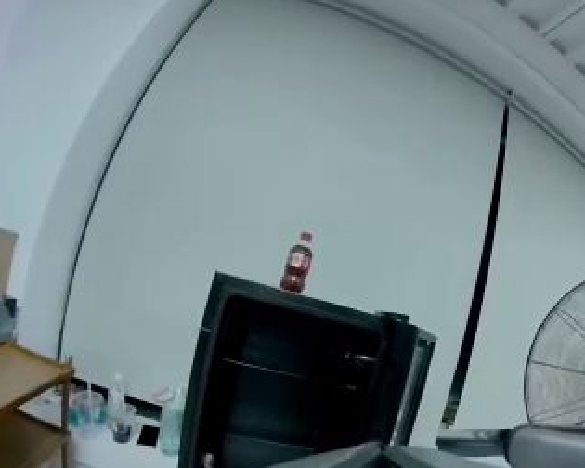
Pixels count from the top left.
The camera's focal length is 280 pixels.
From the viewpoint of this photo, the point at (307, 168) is 118.0 cm away.
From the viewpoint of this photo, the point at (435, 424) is 95.2 cm away.
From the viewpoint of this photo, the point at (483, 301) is 110.2 cm away.
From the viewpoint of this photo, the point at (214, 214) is 111.4 cm away.
